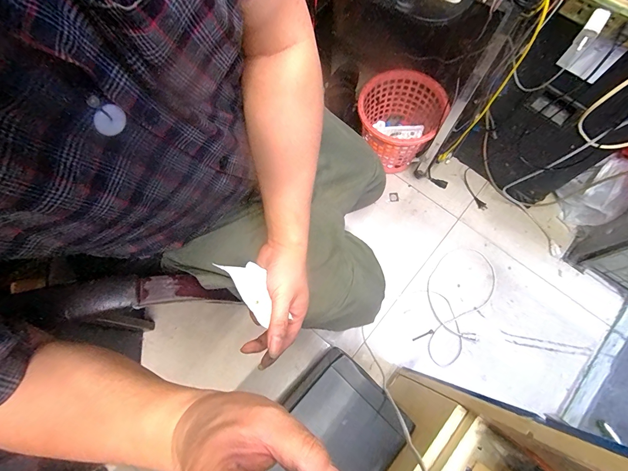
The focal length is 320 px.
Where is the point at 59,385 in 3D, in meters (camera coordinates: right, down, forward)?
(-0.220, 0.130, 0.280)

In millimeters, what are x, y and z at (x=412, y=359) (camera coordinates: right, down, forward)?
(303, 384, 997)

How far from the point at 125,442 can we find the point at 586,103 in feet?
3.40

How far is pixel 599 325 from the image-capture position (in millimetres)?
1054

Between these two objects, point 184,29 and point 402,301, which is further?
point 402,301

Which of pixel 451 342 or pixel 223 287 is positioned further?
pixel 451 342

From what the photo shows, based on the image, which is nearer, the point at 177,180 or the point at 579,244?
the point at 177,180

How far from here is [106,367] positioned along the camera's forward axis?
303mm

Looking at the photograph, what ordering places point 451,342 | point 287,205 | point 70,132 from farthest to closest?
1. point 451,342
2. point 287,205
3. point 70,132

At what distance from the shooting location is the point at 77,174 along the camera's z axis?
245mm

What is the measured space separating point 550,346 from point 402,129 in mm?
868

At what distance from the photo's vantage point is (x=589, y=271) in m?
1.09

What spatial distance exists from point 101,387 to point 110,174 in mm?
183

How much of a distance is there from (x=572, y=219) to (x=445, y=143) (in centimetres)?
52.9

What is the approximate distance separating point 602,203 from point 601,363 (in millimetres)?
505

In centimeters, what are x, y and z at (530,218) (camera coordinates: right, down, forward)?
(76.5, -6.1, 113.9)

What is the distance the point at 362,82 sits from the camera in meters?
1.27

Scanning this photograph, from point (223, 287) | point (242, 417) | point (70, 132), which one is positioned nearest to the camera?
point (242, 417)

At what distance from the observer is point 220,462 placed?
0.18m

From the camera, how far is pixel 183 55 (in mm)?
237

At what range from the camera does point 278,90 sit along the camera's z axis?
13.41 inches

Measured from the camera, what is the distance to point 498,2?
0.57m

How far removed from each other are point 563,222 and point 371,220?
684mm
